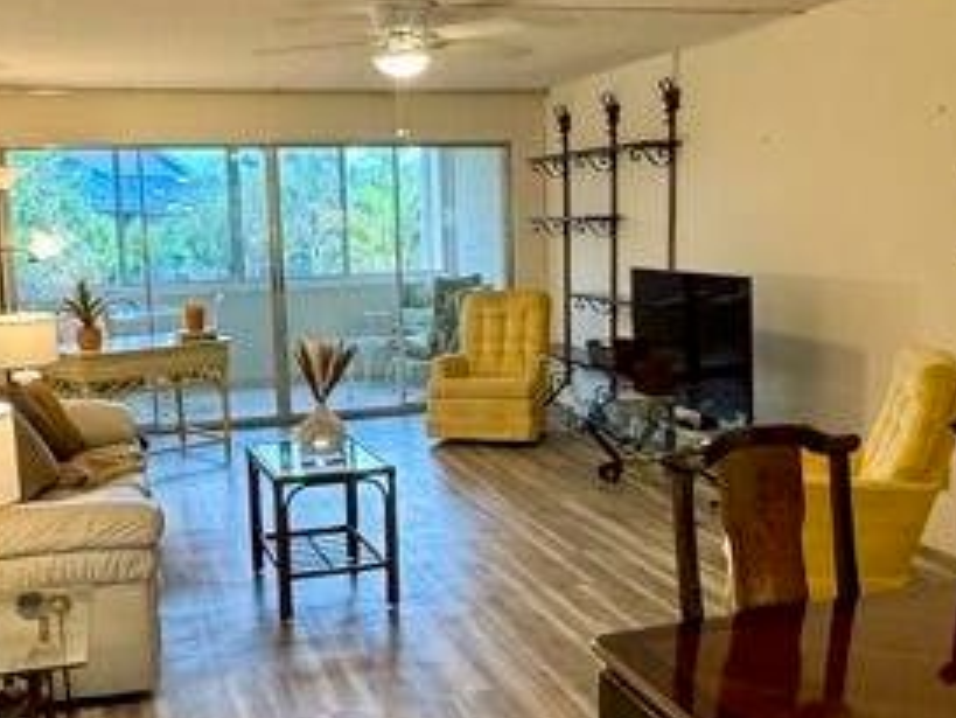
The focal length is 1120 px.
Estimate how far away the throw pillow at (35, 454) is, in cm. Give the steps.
Opposite edges: (19, 408), (31, 500)
Physical size ~ 38.4 cm
Apparent size = sqrt((31 - 19)**2 + (500 - 408)**2) = 93 px
Depth = focal length * physical size / apparent size = 1120 * 38.4 / 93 = 462.5 cm
